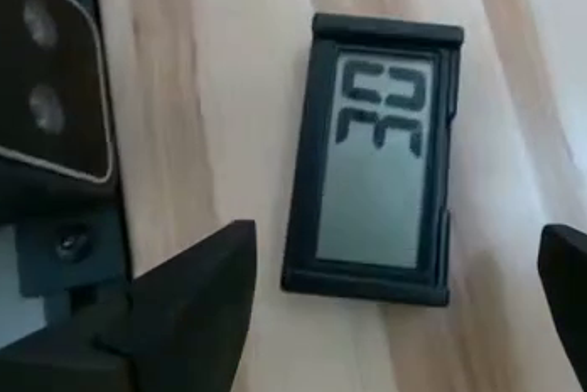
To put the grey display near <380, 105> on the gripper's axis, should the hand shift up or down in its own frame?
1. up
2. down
1
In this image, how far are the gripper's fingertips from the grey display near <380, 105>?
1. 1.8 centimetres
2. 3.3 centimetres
2
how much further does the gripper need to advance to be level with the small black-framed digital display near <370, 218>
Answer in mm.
12 millimetres
